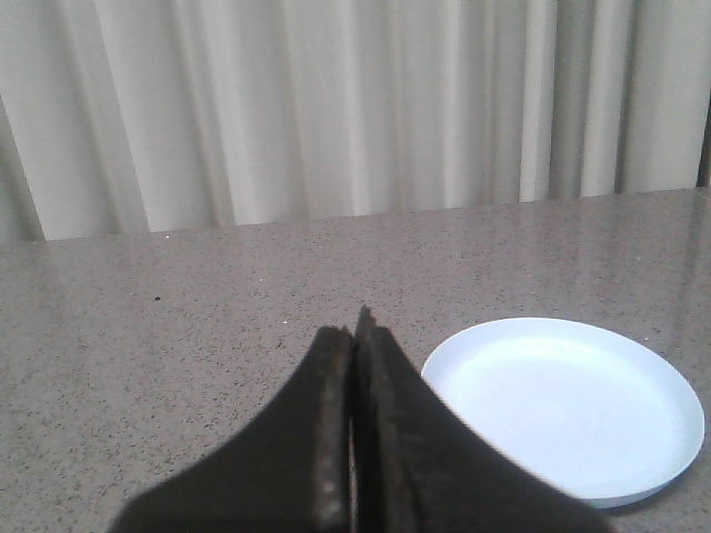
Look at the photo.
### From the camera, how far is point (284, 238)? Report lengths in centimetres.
73.0 centimetres

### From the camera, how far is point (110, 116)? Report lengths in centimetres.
74.4 centimetres

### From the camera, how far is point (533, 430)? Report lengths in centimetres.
37.6 centimetres

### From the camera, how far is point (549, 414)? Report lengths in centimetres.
38.8 centimetres

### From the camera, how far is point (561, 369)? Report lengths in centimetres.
43.4 centimetres

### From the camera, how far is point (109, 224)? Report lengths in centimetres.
81.4 centimetres

